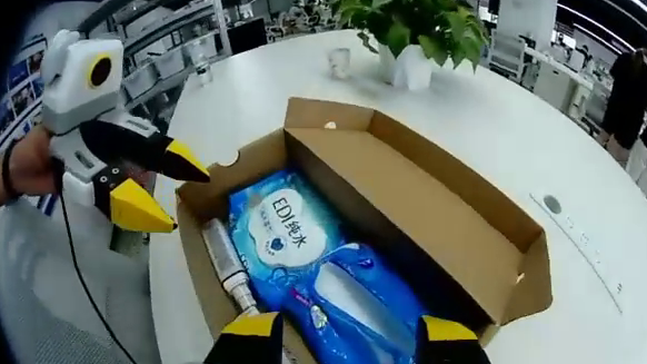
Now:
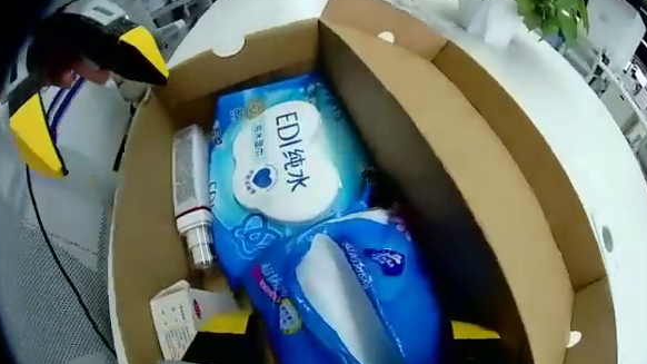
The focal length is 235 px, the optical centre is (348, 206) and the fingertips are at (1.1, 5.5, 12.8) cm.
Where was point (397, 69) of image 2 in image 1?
[342, 153]
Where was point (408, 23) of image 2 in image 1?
[343, 110]
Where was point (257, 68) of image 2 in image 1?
[250, 171]
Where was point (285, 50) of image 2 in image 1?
[266, 155]
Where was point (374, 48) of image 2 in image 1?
[324, 141]
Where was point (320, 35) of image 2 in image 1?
[286, 140]
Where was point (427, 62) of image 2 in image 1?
[363, 133]
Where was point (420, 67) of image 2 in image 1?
[358, 140]
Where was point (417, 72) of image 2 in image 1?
[357, 147]
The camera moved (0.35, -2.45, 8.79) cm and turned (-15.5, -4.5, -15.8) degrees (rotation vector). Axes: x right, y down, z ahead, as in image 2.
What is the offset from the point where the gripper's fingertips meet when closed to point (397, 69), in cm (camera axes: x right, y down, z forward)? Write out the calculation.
In image 1: (342, 153)
Lens distortion: too large to triangulate
Estimated depth ≈ 13.8 cm
Right of the camera ≈ 3.4 cm
Down from the camera ≈ -9.3 cm
Offset = (right, down, depth) - fingertips = (3.4, -9.3, 13.8) - (1.1, 5.5, 12.8) = (2.3, -14.8, 1.0) cm
Between the fingers? no
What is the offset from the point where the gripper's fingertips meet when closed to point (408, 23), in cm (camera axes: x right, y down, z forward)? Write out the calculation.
In image 1: (343, 110)
Lens distortion: too large to triangulate
Estimated depth ≈ 16.5 cm
Right of the camera ≈ 5.6 cm
Down from the camera ≈ -17.0 cm
Offset = (right, down, depth) - fingertips = (5.6, -17.0, 16.5) - (1.1, 5.5, 12.8) = (4.5, -22.5, 3.7) cm
Between the fingers? no
